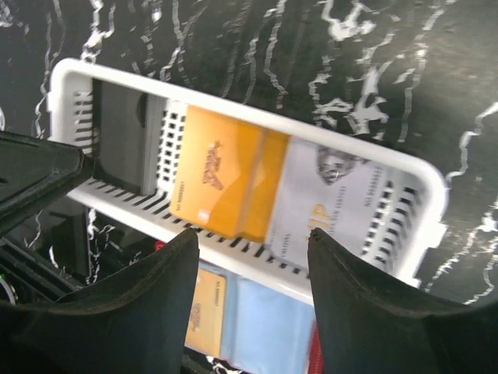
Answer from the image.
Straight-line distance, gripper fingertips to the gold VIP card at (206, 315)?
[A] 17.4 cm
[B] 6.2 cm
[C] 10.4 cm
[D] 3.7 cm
A
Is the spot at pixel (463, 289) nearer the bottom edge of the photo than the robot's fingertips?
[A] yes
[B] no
A
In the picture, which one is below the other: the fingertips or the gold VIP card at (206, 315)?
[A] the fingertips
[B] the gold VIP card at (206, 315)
B
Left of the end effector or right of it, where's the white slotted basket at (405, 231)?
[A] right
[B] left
A
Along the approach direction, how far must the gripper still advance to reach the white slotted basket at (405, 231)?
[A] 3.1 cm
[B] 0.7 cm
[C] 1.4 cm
A
